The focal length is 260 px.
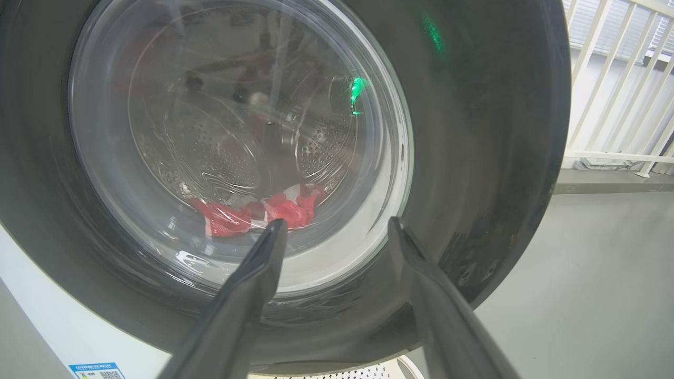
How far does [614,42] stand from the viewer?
125.6 cm

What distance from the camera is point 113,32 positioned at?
0.221m

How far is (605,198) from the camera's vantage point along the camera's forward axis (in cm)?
153.7

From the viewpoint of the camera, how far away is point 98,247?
0.899ft

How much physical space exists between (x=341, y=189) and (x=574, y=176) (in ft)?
6.464

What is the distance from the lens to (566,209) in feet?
4.433

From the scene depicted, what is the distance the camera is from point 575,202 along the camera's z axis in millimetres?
1445

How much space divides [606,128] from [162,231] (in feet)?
7.830

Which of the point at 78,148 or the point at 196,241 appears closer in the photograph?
the point at 78,148

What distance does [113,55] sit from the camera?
0.233 metres

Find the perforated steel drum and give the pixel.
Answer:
(211, 148)

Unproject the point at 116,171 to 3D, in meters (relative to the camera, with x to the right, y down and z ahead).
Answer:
(-0.249, -0.038, 0.280)

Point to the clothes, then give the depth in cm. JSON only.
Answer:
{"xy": [252, 213], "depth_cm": 38.8}

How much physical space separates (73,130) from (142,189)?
0.089m

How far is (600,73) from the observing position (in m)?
1.345

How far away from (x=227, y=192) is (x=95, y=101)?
0.570ft

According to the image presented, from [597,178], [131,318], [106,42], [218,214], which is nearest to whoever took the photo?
[106,42]

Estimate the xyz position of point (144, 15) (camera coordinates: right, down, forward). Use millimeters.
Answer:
(-178, -176, 223)

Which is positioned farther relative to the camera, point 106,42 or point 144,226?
point 144,226
